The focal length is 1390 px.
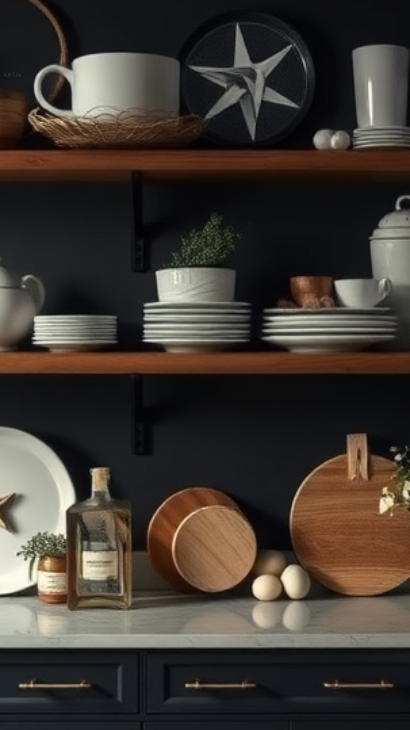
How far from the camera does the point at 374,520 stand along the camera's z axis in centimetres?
334

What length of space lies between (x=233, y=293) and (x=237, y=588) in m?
0.73

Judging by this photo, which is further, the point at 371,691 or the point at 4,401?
the point at 4,401

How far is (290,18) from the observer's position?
3420 millimetres

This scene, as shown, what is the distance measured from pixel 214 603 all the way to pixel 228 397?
20.6 inches

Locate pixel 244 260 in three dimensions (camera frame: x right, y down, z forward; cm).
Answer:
(10, -26, 344)

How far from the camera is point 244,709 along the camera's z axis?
294 centimetres

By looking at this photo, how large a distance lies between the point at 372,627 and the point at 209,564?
47 cm

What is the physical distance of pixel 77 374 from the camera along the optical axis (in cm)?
334

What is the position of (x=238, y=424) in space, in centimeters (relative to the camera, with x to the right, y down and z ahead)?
(8, 15, 345)

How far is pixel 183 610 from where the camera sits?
318 cm

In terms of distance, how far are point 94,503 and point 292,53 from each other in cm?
119

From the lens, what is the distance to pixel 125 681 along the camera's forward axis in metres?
2.94

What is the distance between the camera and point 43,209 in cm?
346

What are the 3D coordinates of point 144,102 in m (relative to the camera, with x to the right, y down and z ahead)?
(-0.14, -0.60, 3.16)

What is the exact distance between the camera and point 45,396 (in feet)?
11.4

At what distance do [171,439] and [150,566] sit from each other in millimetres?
318

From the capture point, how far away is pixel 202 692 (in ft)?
9.65

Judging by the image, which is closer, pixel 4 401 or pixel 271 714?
pixel 271 714

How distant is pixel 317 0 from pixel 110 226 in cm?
76

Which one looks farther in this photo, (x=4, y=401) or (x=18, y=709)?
(x=4, y=401)
